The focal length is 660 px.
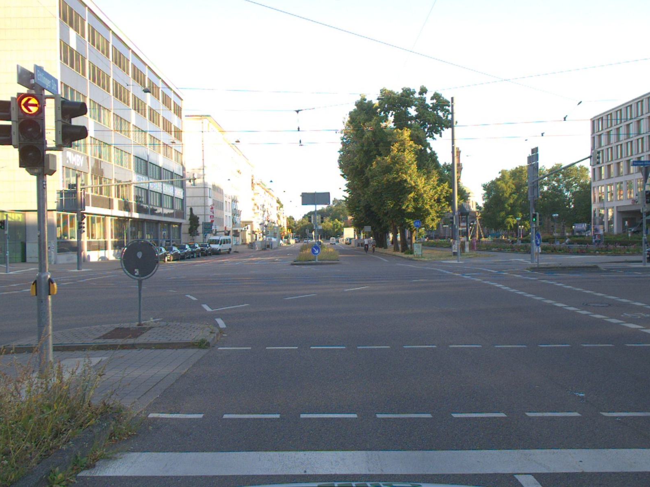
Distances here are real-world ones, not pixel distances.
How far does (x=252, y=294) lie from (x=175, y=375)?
10805mm

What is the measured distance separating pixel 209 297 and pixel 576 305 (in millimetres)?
9459

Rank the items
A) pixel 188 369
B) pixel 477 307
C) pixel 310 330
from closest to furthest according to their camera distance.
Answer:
pixel 188 369 → pixel 310 330 → pixel 477 307

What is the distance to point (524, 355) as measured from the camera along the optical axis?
913 centimetres

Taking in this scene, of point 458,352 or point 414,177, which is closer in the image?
point 458,352

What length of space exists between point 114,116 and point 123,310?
56.6 m

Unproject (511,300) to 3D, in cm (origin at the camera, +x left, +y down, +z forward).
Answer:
(-462, 136, 1621)

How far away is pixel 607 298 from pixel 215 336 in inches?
424

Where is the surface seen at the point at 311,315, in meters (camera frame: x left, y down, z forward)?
(0.28, 1.46, 13.82)

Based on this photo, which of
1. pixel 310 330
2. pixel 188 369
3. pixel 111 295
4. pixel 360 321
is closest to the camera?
pixel 188 369

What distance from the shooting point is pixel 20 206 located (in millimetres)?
52675

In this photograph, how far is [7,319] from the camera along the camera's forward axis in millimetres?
14395

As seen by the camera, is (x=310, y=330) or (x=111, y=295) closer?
(x=310, y=330)

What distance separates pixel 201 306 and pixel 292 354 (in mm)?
7246

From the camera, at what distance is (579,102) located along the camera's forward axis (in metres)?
21.3

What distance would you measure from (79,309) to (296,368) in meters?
9.68

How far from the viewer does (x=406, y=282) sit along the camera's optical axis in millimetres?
22171

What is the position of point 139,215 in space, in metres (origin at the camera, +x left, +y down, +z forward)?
(21.10, -3.08, 74.87)

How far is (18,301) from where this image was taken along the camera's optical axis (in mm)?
18583

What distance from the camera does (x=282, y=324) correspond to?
40.9 feet

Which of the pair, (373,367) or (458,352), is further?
(458,352)

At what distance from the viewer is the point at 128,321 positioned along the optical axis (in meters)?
13.5

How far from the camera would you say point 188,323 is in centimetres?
1185
